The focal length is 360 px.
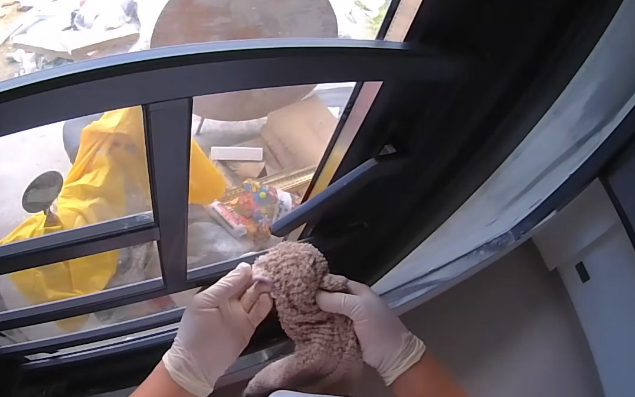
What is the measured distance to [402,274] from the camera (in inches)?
50.87

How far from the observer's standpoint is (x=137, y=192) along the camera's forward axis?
0.999 m

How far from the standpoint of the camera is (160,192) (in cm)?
20.4

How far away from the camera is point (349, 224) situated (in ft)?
1.431

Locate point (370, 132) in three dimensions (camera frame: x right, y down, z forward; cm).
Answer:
(4.6, -5.5, 30.6)

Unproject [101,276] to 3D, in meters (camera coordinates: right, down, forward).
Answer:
(-0.549, 0.202, 0.797)

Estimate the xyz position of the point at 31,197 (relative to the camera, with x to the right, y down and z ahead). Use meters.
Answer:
(-0.559, -0.006, 0.552)

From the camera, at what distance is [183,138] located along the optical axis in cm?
17.7

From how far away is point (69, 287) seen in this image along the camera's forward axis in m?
0.719

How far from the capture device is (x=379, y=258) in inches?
18.98

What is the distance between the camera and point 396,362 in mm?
353

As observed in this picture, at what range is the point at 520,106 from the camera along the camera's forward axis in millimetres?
274
